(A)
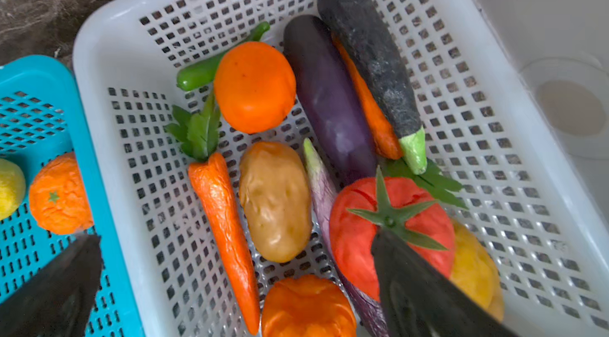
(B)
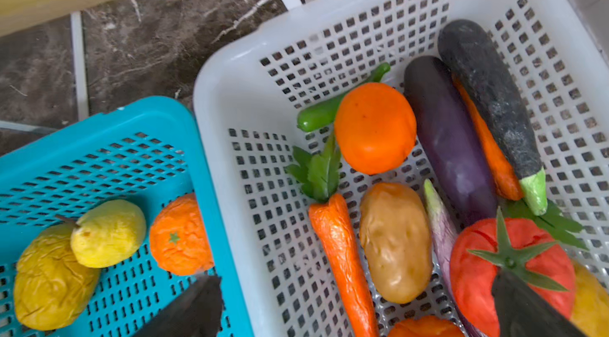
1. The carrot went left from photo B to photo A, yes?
yes
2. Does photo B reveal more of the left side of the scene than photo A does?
yes
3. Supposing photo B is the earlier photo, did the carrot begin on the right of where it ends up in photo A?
yes
